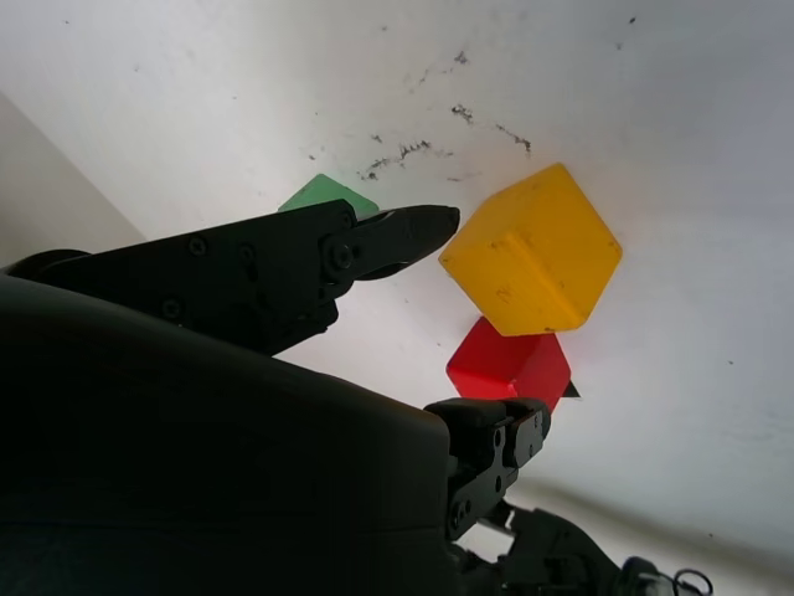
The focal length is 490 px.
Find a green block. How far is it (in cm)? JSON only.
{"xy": [329, 186], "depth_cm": 29.9}
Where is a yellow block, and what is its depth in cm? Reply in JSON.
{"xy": [536, 255], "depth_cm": 17.2}
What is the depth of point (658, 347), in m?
0.24
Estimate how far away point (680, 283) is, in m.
0.21
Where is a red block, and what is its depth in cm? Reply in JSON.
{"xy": [491, 366], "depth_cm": 26.3}
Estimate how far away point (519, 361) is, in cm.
26.0
